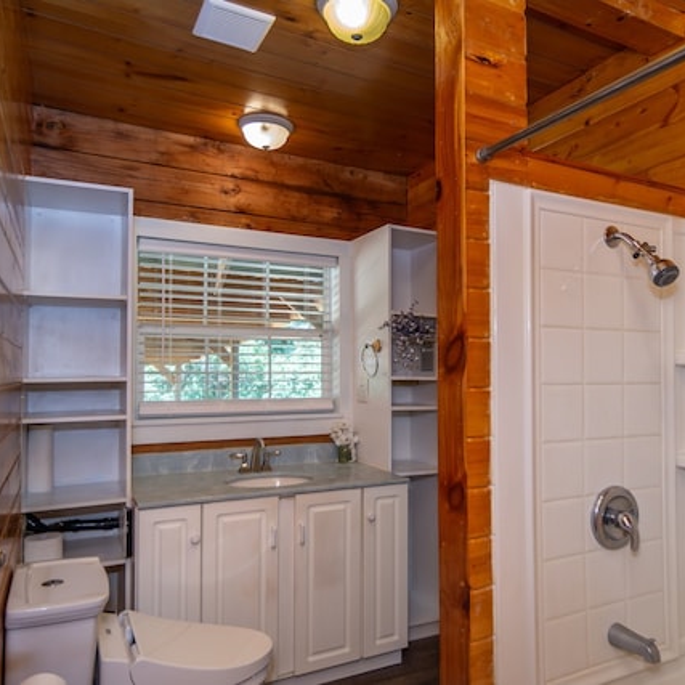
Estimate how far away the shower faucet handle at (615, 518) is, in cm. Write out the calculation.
Edges: (615, 485), (615, 550)
True span ≈ 18.3 cm
Span in the image = 550 − 485 = 65 px
Focal length ≈ 580 px
Depth = focal length × true span ÷ span in the image = 580 × 18.3 ÷ 65 = 163.3 cm
